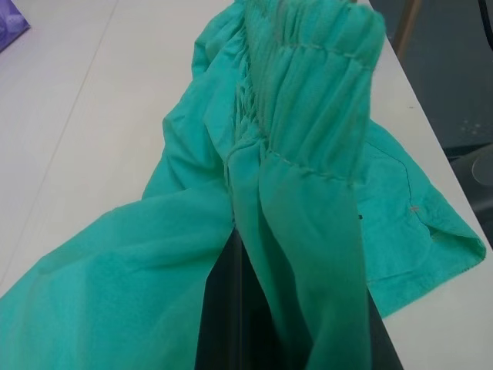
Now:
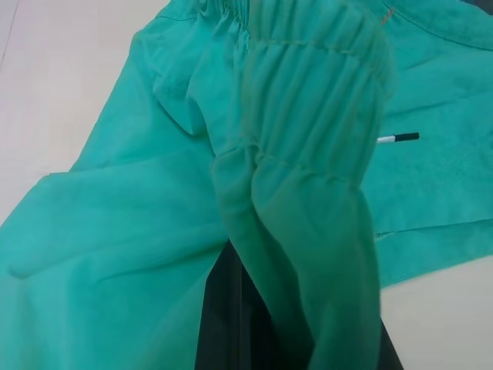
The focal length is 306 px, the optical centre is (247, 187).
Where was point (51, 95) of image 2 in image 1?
[122, 110]
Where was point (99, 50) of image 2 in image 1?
[166, 84]
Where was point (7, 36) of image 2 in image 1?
[92, 56]
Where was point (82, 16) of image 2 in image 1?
[155, 54]
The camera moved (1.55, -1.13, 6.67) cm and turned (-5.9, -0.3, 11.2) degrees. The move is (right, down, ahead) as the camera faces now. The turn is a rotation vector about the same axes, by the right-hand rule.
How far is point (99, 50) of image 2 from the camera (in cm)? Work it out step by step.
Same point in image 1: (166, 84)
Lens distortion: small
With the camera's turn undone = (166, 84) rotated by (5.9, 0.3, -11.2) degrees = (142, 67)
Parallax in x = 142 - 99 = 43 px
Pixels from centre = 142 - 247 = -105 px
Depth = (focal length * move right - pixels from centre * move ahead) / parallax = (306 * 1.55 - (-105) * 6.67) / 43 = (474.3 - (-700.35)) / 43 = 1174.65 / 43 = 27.3 cm
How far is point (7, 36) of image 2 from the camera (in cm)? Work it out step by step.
Same point in image 1: (92, 56)
Lens distortion: too large to triangulate
Estimated depth ≈ 32.1 cm
